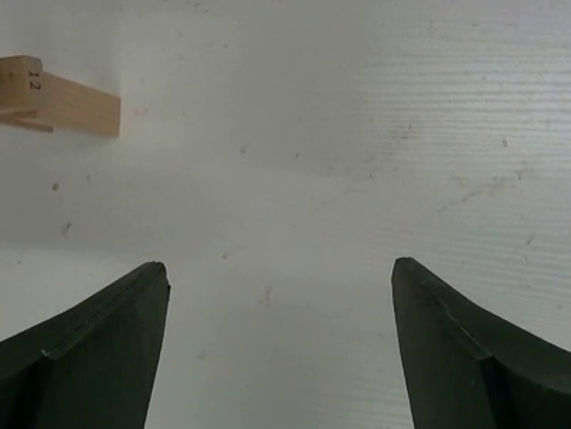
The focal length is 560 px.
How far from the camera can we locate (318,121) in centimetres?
31.6

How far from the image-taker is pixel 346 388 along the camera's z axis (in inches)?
12.38

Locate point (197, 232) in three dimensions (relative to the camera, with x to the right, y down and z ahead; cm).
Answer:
(-5.2, 1.1, 33.6)

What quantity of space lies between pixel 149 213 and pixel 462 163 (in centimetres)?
18.6

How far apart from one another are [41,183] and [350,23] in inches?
8.64

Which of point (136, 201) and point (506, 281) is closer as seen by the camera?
point (506, 281)

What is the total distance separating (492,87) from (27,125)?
0.284 m

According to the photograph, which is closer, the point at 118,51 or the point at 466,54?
the point at 466,54

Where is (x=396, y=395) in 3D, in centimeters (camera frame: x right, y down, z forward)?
(6.1, 9.9, 30.7)

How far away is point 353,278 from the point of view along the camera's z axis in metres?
0.312

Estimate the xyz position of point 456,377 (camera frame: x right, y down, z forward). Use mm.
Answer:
(27, 26, 89)

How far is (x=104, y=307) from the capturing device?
108 millimetres

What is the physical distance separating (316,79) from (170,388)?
20.3cm

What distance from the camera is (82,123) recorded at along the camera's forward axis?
0.315 metres

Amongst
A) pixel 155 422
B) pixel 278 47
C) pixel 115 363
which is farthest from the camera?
pixel 155 422

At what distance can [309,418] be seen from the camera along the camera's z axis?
1.051 ft

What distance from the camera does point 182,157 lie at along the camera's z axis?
13.31 inches

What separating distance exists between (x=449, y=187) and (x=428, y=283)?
189mm

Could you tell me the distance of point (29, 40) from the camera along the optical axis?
36.5 cm

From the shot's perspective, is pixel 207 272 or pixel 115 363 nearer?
pixel 115 363

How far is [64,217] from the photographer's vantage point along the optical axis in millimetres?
360

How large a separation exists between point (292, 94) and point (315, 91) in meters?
0.013

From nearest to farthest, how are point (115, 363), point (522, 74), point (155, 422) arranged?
point (115, 363)
point (522, 74)
point (155, 422)
